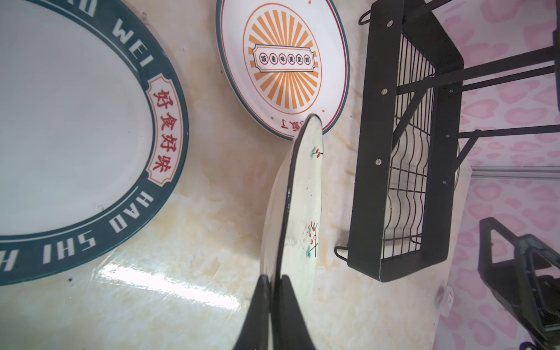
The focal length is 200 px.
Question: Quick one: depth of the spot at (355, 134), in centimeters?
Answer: Roughly 34.1 cm.

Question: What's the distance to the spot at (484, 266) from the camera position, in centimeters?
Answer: Its depth is about 26.5 cm.

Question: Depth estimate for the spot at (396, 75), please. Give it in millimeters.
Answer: It's 264 mm away.

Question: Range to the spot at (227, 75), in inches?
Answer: Depth: 7.5 in.

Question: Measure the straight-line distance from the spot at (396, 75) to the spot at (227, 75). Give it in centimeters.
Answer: 22.6 cm or so.

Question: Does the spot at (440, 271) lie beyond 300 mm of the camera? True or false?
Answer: true

